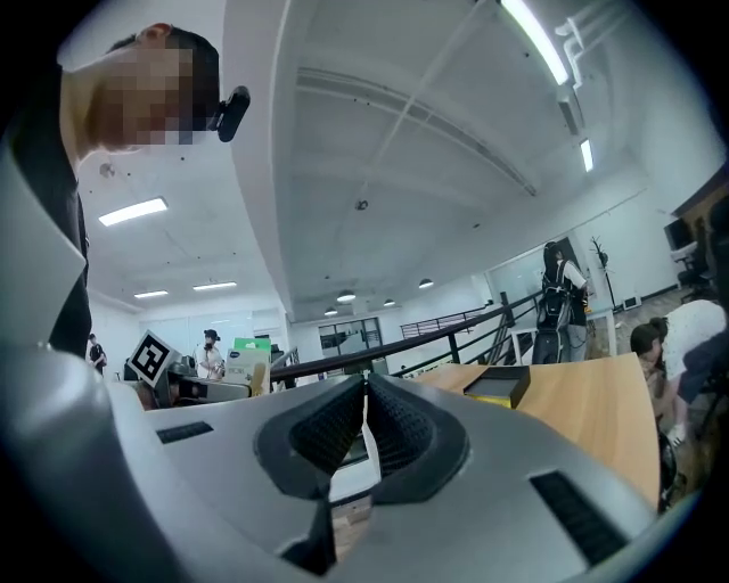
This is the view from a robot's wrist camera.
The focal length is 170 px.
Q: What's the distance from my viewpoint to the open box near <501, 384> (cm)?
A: Roughly 52.6 centimetres
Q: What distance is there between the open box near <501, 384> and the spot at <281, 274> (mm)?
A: Roughly 2692 millimetres
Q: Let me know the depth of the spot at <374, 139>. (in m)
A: Roughly 1.926 metres
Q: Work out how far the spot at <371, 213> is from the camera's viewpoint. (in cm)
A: Roughly 352.1 centimetres
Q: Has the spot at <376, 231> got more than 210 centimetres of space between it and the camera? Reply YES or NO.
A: YES
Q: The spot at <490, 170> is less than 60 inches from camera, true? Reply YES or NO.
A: NO
